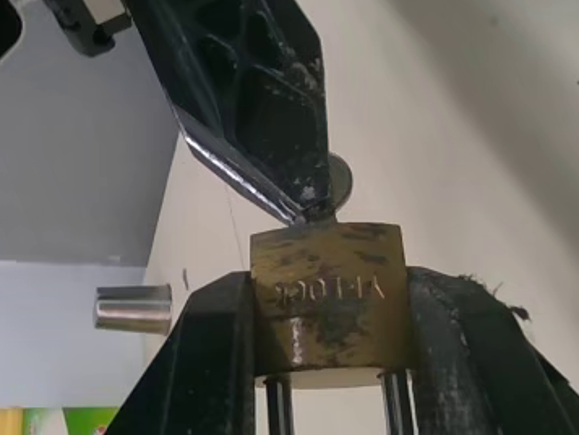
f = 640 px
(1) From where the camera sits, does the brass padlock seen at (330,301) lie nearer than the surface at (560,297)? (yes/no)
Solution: Yes.
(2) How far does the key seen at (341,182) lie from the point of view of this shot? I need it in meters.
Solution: It's about 0.117 meters away.
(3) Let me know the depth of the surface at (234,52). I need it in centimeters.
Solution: 11.1 centimeters, roughly.
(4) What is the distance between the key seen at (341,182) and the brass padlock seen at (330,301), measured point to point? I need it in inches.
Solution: Around 1.2 inches, point to point.
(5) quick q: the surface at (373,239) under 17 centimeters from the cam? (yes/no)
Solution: Yes.
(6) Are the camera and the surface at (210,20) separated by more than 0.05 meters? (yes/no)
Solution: Yes.
